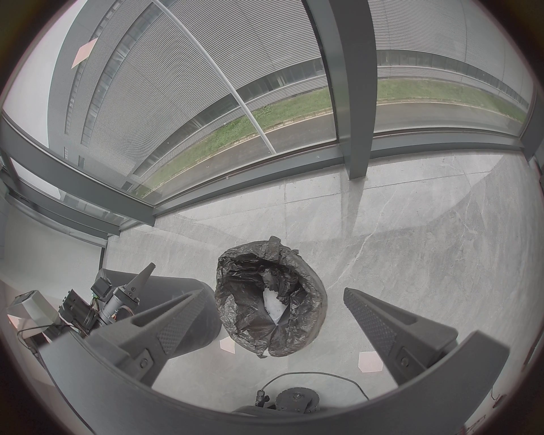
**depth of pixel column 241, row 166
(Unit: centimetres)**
68.0 centimetres.

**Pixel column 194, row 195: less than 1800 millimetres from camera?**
Yes.

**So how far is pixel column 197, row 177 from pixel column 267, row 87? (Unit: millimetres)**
596 millimetres.

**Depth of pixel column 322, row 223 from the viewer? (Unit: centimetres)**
49.8 centimetres.

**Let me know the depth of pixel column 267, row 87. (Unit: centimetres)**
34.4 centimetres.

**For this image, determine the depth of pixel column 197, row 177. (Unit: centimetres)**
75.6 centimetres.

